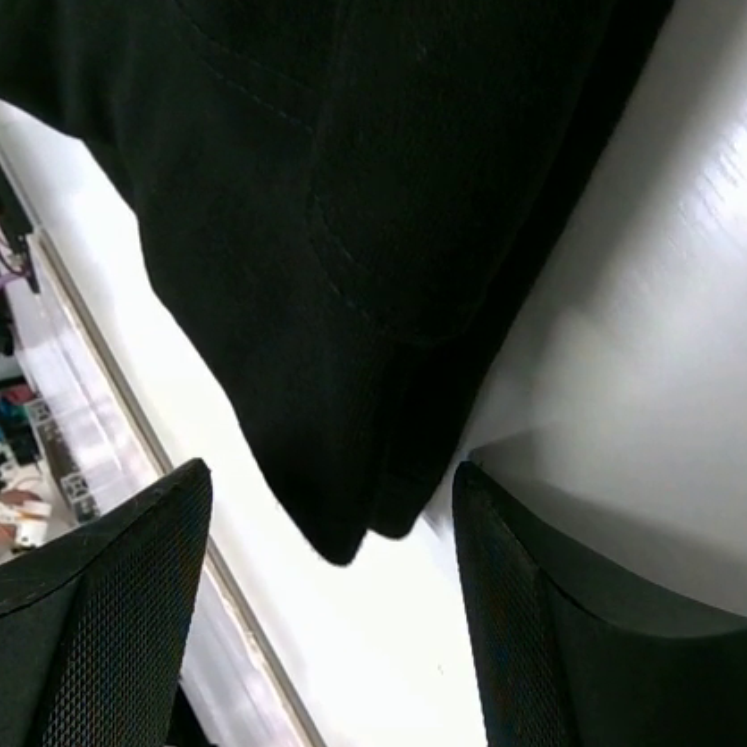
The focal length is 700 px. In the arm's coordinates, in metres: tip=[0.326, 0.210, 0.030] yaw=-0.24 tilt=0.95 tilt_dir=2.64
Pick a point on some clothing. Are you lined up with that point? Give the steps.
Clothing: at (349, 151)
Spot straight below the gripper: (409, 436)
Offset right in the image ≈ 0.018 m (measured parallel to the ground, though from here the point appears left of the landing spot)
Offset up in the image ≈ 0.077 m
Image right, in the arm's axes = (cos(yaw), sin(yaw)) = (cos(-0.24), sin(-0.24)) = (0.971, -0.238)
Image up, in the arm's axes = (-sin(yaw), cos(yaw)) = (0.238, 0.971)
Move = offset right * image right + offset up * image up = 0.018 * (0.971, -0.238) + 0.077 * (0.238, 0.971) = (0.036, 0.070) m
Goal = tip + move = (0.326, 0.210) + (0.036, 0.070) = (0.362, 0.280) m
Length of the move = sqrt(0.036^2 + 0.070^2) = 0.079 m
Lined up (within 0.02 m)? 0.079 >= 0.02, so no
